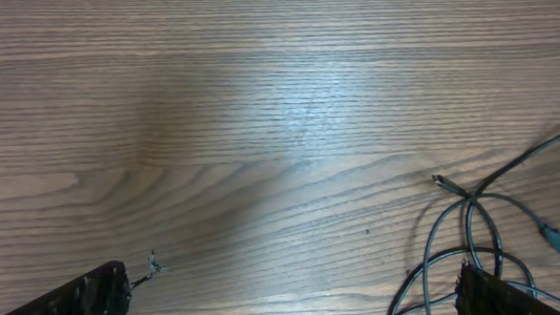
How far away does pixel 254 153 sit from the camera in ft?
0.943

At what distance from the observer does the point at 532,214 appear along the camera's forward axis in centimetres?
31.6

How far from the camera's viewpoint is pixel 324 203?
297 mm

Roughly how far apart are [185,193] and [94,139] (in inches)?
3.20

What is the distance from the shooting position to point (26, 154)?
271 mm

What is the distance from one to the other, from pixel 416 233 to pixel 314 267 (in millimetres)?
100

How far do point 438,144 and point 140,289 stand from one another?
0.946ft

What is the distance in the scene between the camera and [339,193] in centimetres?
29.7

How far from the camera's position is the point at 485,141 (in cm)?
30.6

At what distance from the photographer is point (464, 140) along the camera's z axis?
0.997 feet

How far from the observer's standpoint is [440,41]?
294 mm

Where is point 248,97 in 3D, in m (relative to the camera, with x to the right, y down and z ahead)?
(-0.026, -0.049, 0.283)

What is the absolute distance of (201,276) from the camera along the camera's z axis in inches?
11.51

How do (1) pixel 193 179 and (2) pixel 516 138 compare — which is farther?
(2) pixel 516 138

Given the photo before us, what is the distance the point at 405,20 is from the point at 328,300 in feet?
0.842

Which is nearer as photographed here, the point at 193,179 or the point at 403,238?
the point at 193,179

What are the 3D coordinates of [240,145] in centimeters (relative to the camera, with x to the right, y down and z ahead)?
(-3.2, -1.0, 28.6)

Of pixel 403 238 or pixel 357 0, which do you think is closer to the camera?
pixel 357 0

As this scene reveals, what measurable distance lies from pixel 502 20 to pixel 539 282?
259mm

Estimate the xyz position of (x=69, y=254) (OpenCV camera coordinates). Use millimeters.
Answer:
(-169, 78, 281)

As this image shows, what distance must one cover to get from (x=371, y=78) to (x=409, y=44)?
45 millimetres
